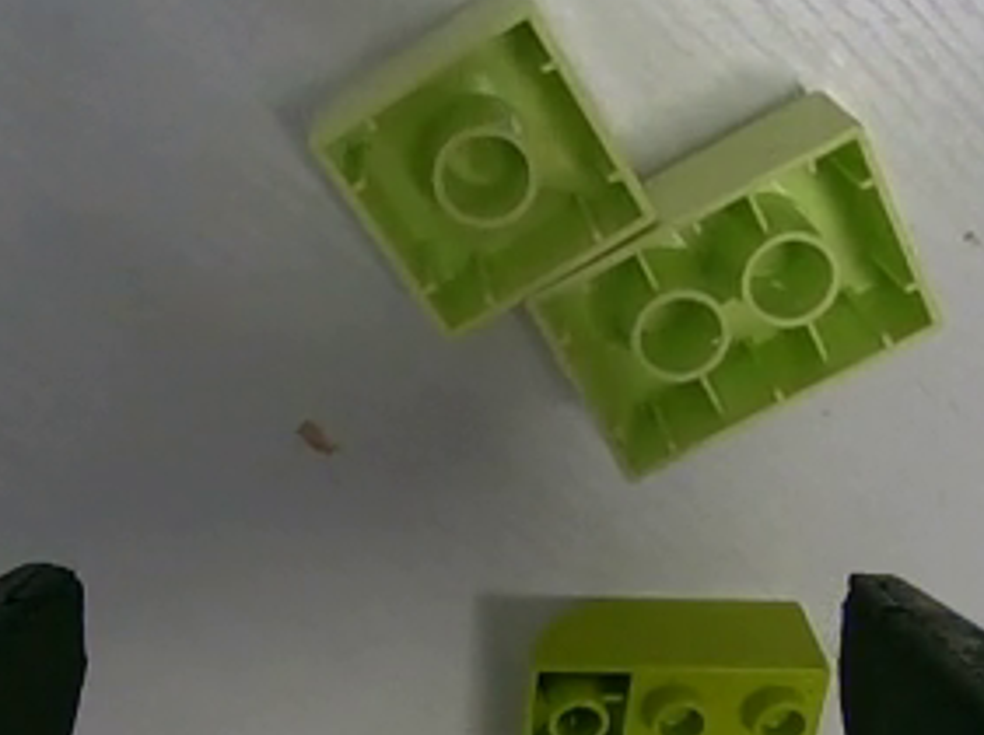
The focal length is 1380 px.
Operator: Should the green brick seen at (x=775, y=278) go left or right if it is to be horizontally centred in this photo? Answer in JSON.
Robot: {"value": "left"}
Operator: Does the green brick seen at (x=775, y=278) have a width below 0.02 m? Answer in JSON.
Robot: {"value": false}
